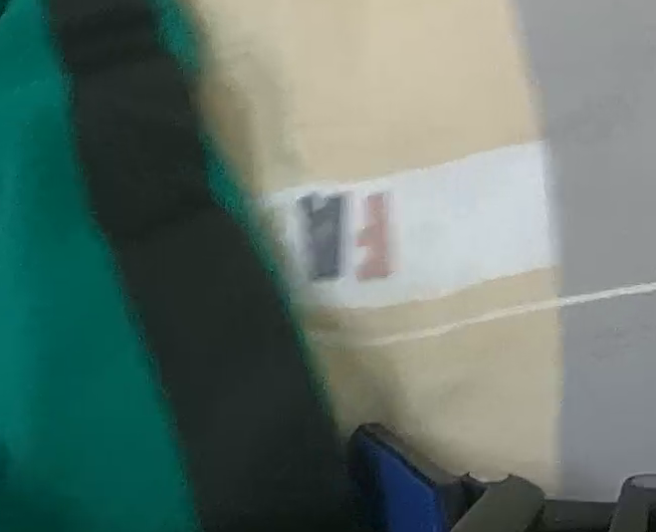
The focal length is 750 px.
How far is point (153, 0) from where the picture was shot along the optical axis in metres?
0.20

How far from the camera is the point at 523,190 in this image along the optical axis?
0.16m

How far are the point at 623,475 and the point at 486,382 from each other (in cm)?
3.4

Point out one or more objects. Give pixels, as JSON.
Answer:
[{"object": "black band", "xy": [177, 247]}]

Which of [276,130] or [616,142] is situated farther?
[276,130]

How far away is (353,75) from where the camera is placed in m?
0.18

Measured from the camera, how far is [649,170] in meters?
0.14

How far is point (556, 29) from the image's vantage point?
6.42 inches

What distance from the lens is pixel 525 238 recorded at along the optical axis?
0.498 ft

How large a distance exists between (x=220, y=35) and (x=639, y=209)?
0.12 metres

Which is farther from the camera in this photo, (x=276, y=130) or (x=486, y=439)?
(x=276, y=130)

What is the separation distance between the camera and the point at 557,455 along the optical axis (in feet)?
0.45

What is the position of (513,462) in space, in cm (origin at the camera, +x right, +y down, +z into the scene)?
(3.8, 3.8, 13.9)

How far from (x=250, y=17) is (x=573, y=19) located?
91 millimetres

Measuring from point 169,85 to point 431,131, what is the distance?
0.222 ft

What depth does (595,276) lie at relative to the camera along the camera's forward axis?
14.3 centimetres

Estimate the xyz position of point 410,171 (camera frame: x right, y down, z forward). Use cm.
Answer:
(1.9, -2.1, 16.8)
